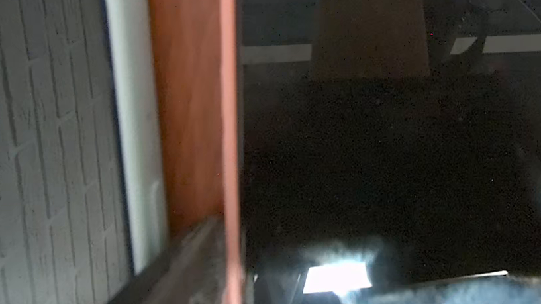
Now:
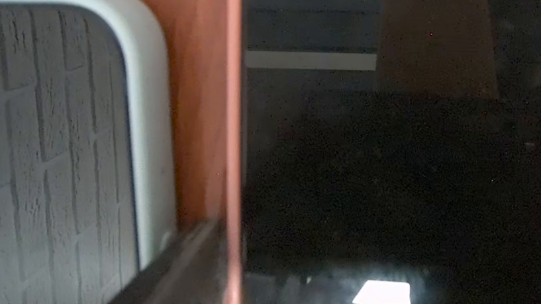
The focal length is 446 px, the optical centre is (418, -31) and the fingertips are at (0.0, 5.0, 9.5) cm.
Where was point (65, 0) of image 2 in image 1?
out of view
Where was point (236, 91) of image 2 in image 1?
[231, 48]
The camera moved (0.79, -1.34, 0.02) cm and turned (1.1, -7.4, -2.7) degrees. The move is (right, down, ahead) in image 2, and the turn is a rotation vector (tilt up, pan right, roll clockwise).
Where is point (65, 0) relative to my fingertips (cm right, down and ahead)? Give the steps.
Match in image 1: out of view, so can't triangulate
Depth ≈ 8.7 cm
Right of the camera = (x - centre x) · depth / focal length = (65 - 418) · 8.7 / 446 = -6.9 cm
Down from the camera = (y - centre y) · depth / focal length = (0 - (-31)) · 8.7 / 446 = 0.6 cm
From the fingertips = (right, down, depth) - fingertips = (-6.9, 0.6, 8.7) - (0.0, 5.0, 9.5) = (-6.9, -4.4, -0.8) cm
Would the fingertips close on that exact spot? no
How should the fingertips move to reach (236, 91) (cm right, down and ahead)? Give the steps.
Match in image 1: (231, 48)
Lens distortion: small, but non-square pixels can throw off triangulation
Depth ≈ 8.5 cm
Right of the camera = (x - centre x) · depth / focal length = (236 - 418) · 8.5 / 446 = -3.5 cm
Down from the camera = (y - centre y) · depth / focal length = (91 - (-31)) · 8.5 / 446 = 2.3 cm
From the fingertips = (right, down, depth) - fingertips = (-3.5, 2.3, 8.5) - (0.0, 5.0, 9.5) = (-3.5, -2.7, -1.0) cm
Would the fingertips close on that exact spot? no
